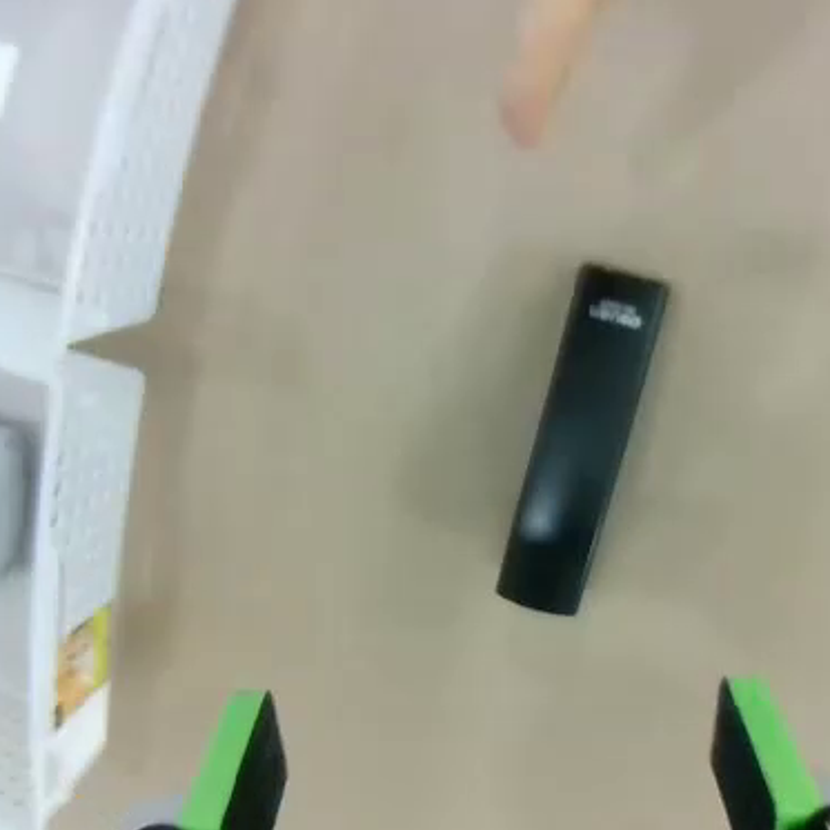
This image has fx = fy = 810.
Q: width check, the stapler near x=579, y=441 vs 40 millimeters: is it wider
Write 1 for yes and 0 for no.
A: 0
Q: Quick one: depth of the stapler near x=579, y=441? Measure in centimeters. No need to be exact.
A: About 25 centimeters.
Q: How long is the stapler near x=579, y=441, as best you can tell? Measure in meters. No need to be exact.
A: About 0.11 meters.
